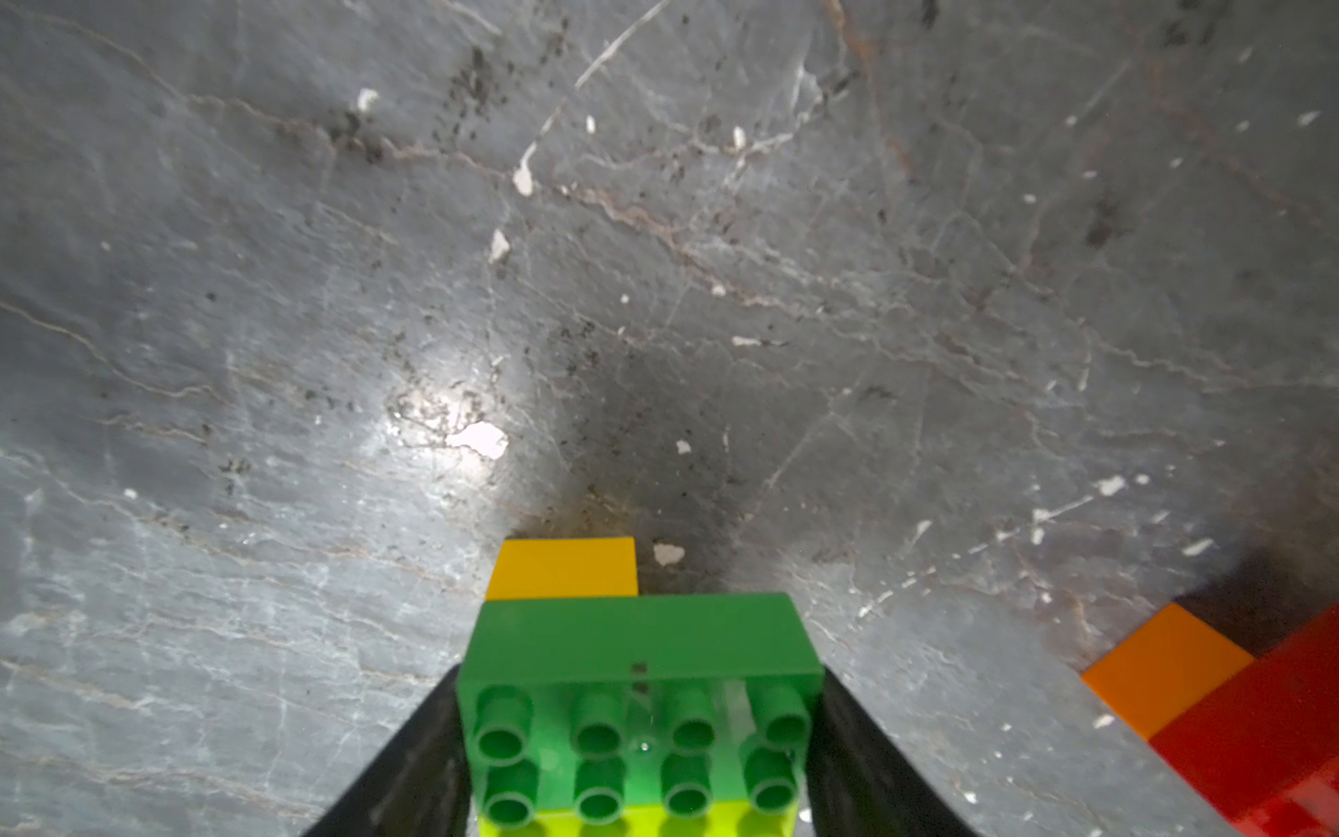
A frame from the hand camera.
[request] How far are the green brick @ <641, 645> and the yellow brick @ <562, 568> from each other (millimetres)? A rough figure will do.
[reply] approx. 23 mm
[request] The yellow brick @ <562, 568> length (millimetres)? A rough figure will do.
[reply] approx. 31 mm
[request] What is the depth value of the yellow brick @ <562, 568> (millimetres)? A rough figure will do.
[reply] approx. 102 mm
